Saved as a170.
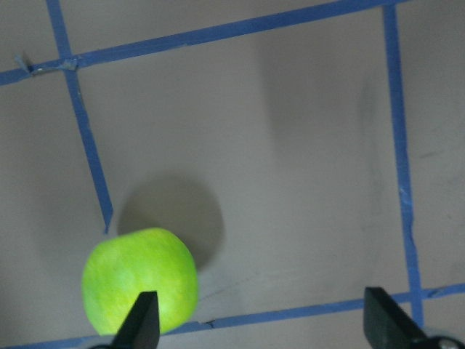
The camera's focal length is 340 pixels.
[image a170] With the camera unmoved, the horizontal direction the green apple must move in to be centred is right.
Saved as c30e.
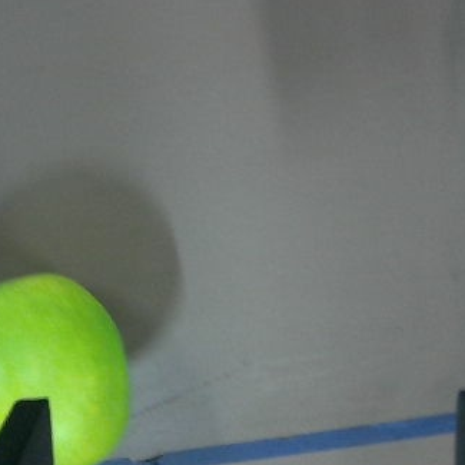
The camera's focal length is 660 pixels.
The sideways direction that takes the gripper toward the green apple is left.
